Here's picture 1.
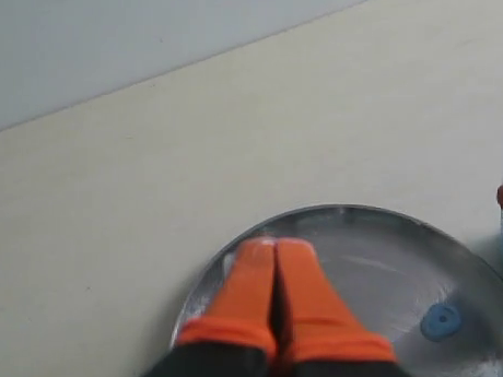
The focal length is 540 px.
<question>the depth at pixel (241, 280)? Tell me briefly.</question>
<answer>Depth: 3.8 in.</answer>
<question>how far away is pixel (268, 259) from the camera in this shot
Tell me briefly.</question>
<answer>Approximately 4.2 in.</answer>
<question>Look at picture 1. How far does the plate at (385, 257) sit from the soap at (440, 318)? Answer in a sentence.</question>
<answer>I'd say 2.4 in.</answer>
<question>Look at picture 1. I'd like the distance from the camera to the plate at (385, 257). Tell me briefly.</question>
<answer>Maybe 17.3 in.</answer>
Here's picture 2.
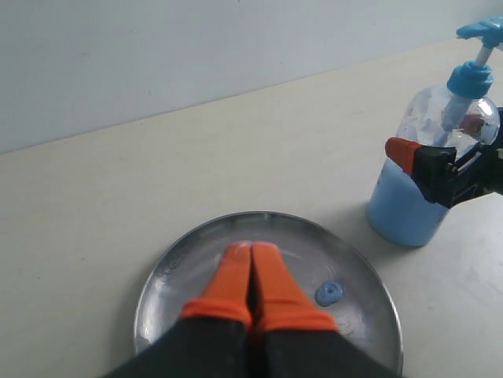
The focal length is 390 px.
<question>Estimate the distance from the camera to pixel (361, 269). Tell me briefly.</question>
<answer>Depth: 16.7 in.</answer>
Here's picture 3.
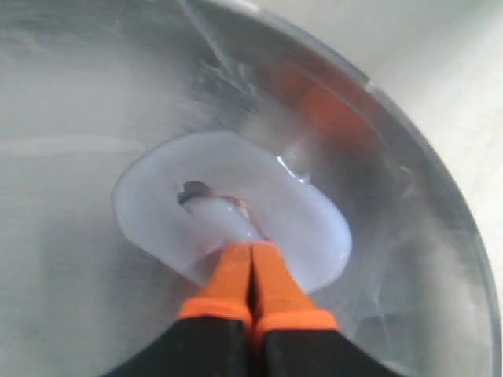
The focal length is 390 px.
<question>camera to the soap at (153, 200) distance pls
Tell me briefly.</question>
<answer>Around 4.6 in.</answer>
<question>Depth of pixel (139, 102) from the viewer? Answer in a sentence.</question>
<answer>I'd estimate 4.1 in.</answer>
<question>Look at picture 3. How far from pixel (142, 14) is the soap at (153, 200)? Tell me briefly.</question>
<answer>Just about 2.0 in.</answer>
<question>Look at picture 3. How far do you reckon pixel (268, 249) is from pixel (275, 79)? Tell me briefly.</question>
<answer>About 1.9 in apart.</answer>
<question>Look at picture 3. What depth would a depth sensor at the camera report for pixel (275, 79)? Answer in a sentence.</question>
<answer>It's roughly 4.3 in from the lens.</answer>
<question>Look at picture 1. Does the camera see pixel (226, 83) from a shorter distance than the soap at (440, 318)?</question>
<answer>No.</answer>
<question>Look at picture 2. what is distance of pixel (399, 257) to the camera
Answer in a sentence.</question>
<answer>The depth is 18.0 in.</answer>
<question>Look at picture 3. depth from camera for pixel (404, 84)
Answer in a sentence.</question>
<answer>It's about 4.6 in away.</answer>
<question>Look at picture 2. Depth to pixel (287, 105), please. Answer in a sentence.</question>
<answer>I'd say 26.7 in.</answer>
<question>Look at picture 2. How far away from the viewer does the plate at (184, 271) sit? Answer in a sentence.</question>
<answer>The plate at (184, 271) sits about 16.7 in away.</answer>
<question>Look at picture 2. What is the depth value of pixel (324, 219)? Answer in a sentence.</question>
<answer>Pixel (324, 219) sits about 19.4 in away.</answer>
